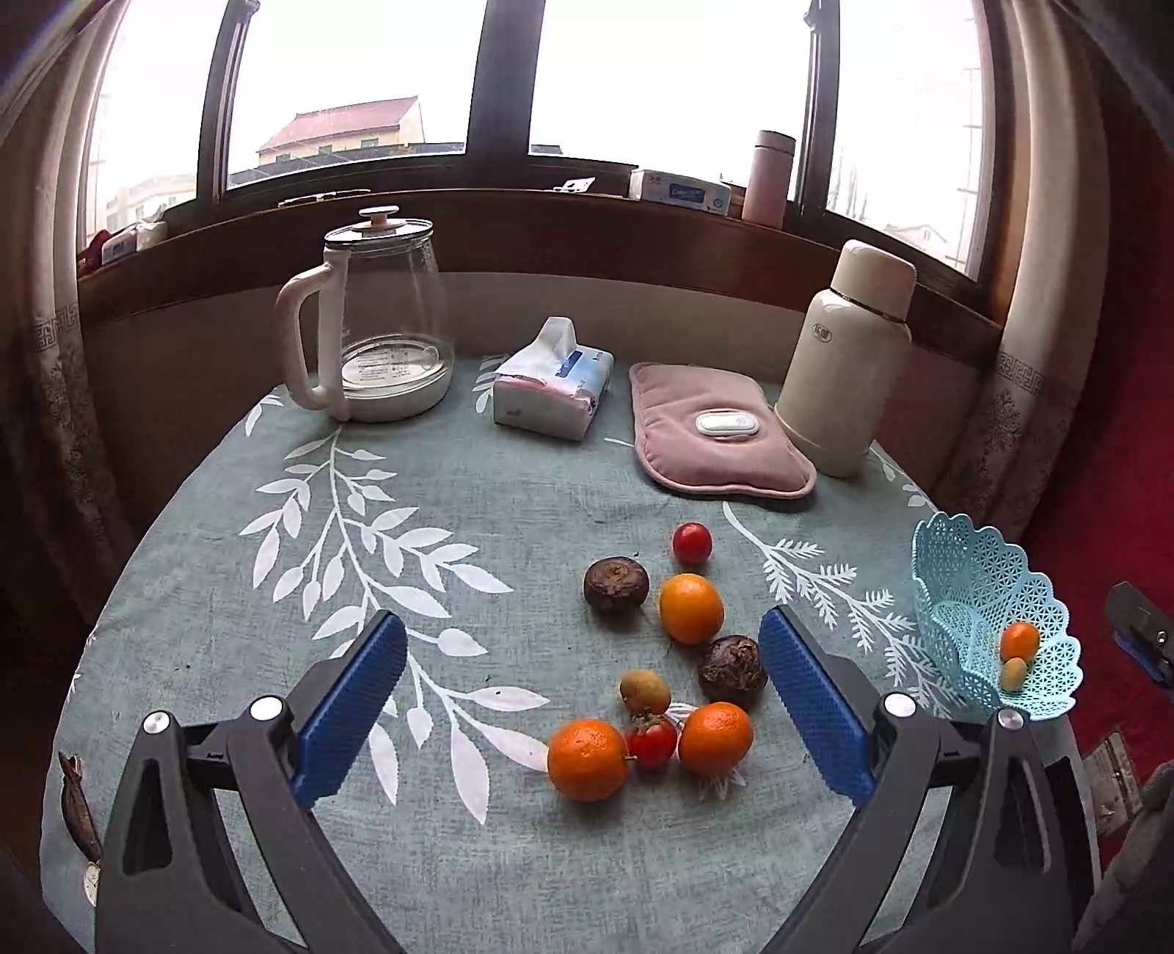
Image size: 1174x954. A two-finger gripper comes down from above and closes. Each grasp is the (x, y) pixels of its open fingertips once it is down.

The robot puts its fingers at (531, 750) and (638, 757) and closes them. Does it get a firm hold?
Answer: Yes

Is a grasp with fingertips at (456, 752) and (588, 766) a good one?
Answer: No

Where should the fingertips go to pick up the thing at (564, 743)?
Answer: [[528, 743], [643, 787]]

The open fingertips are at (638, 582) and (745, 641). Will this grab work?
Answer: No

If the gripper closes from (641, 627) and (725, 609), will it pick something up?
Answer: Yes

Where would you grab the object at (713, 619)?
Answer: [[635, 633], [729, 604]]

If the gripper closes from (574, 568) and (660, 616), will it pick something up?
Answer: No

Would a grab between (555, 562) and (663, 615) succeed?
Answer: No

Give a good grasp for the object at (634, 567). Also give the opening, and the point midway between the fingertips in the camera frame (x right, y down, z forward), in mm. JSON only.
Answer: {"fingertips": [[613, 555], [618, 634]], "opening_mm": 64, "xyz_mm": [21, 67, 279]}

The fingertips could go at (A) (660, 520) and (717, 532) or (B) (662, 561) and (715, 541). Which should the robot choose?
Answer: B

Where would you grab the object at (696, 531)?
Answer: [[643, 539], [734, 559]]

